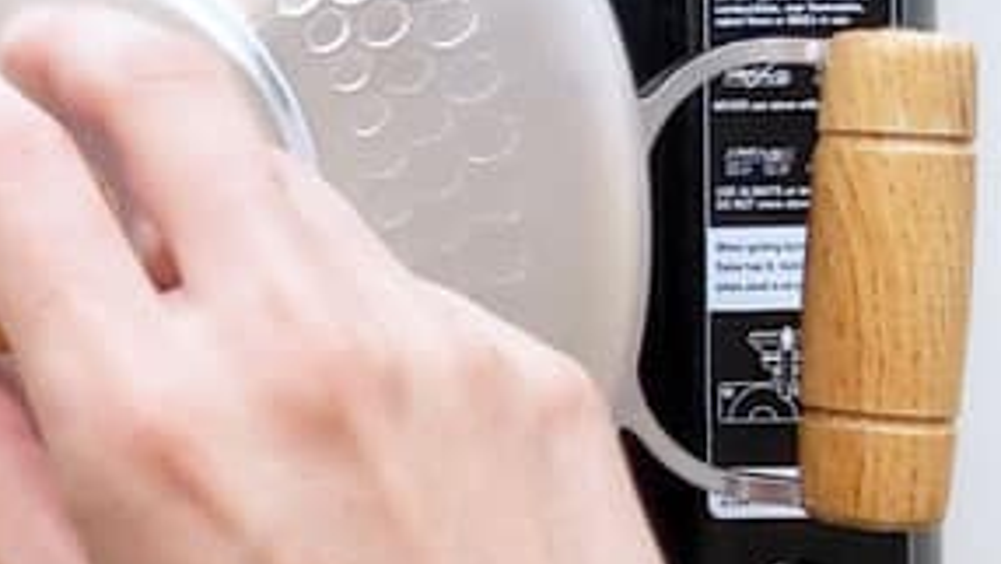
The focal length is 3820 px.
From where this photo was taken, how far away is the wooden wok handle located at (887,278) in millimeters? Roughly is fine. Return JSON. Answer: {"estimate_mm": 728}
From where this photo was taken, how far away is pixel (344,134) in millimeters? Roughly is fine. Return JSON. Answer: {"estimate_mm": 722}
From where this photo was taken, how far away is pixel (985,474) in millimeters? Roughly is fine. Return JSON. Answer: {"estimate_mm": 907}
